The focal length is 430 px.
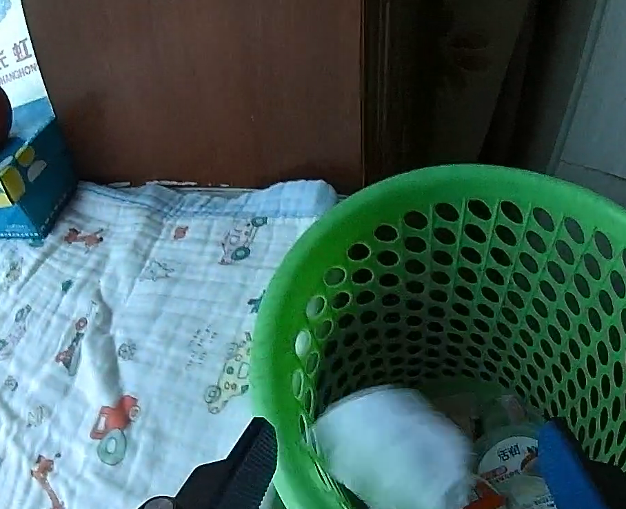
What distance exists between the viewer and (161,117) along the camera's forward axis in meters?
0.32

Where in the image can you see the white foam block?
(394, 458)

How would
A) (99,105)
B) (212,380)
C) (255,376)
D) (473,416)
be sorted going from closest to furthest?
(255,376) < (212,380) < (99,105) < (473,416)

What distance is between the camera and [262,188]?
0.35 meters

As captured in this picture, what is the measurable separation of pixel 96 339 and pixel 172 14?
0.23 m

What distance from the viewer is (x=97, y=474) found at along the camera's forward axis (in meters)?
0.20

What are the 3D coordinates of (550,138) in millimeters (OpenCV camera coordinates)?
(294, -159, 470)

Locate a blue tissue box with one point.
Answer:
(1, 189)

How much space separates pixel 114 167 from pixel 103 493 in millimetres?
289

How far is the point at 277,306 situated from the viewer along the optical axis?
19.7cm

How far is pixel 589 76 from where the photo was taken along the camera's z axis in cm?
37.6

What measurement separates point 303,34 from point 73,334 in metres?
0.26

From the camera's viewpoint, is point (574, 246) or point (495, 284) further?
point (495, 284)

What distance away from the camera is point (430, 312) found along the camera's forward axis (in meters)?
0.33

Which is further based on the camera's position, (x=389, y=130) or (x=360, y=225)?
(x=389, y=130)

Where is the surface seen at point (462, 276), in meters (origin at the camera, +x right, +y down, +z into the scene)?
(0.113, 0.016, 0.307)

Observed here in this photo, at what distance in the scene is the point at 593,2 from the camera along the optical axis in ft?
1.06

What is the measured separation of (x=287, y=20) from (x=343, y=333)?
0.670 ft

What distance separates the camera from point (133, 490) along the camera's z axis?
19.0cm
